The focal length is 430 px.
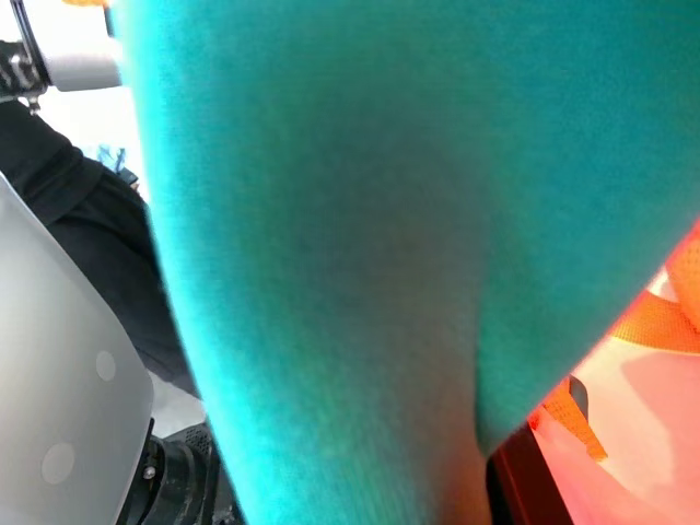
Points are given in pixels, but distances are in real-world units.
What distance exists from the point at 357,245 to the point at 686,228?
51 millimetres

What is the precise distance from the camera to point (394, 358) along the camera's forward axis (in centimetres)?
5.4

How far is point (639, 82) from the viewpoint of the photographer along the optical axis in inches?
2.16

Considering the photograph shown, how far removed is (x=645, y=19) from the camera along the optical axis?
0.173ft

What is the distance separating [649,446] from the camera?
147mm

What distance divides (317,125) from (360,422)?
3.6cm

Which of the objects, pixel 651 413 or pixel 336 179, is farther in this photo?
pixel 651 413

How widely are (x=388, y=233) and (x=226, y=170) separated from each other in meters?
0.02

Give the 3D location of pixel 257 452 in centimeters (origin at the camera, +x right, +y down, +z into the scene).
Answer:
(-1.0, 2.3, 5.1)

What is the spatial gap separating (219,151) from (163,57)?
0.036 feet

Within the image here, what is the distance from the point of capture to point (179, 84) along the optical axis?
47 mm

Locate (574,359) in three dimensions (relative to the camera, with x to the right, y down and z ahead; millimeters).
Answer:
(34, 14, 63)

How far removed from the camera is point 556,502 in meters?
0.06

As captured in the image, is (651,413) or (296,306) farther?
(651,413)

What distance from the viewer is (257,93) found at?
0.161ft

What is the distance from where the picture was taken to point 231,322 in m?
0.05

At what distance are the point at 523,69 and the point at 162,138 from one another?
0.04 m

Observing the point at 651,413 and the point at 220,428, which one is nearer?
the point at 220,428

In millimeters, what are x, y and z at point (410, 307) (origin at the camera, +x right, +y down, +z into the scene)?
(8, 6, 54)

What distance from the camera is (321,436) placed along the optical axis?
0.05m

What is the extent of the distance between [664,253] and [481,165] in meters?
0.03
